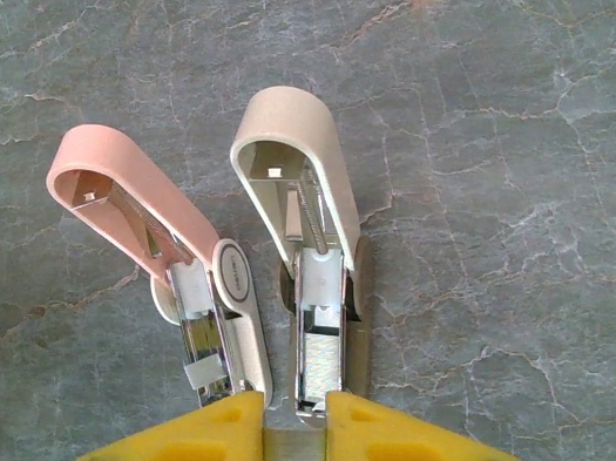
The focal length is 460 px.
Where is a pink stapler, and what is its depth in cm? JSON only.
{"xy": [102, 180], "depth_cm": 12.5}
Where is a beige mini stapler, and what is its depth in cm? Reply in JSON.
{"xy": [288, 160], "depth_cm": 10.3}
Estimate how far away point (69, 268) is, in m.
0.202
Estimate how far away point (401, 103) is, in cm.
15.9
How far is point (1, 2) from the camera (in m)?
0.224
